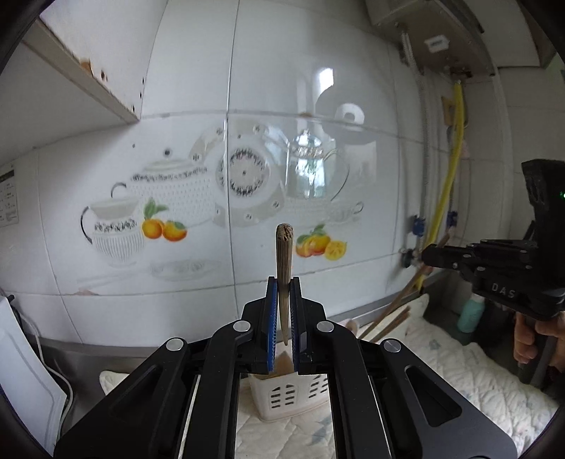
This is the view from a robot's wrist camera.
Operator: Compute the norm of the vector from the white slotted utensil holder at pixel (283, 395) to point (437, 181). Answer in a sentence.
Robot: A straight line from the white slotted utensil holder at pixel (283, 395) to point (437, 181) would be 0.570 m long.
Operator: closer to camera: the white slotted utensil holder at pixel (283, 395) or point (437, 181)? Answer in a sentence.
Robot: Between point (437, 181) and the white slotted utensil holder at pixel (283, 395), the nearer to the camera turns out to be the white slotted utensil holder at pixel (283, 395).
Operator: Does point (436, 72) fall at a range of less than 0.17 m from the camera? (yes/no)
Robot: no
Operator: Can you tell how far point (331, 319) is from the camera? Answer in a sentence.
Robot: From where the picture was taken, point (331, 319) is about 0.398 m away.
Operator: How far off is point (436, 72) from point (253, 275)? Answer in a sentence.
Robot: The straight-line distance between point (253, 275) and point (436, 72) is 0.714 m.
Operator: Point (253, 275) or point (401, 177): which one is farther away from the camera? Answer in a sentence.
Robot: Checking point (253, 275) against point (401, 177), the farther from the camera turns out to be point (401, 177).
